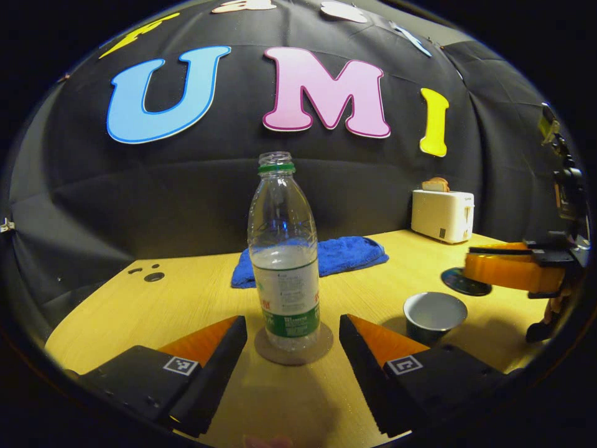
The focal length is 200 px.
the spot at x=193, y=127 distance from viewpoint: 13 in
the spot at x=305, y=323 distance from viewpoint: 6 in
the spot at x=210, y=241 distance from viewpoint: 18 in
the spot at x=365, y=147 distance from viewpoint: 18 in
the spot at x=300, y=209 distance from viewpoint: 6 in
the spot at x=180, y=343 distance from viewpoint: 3 in
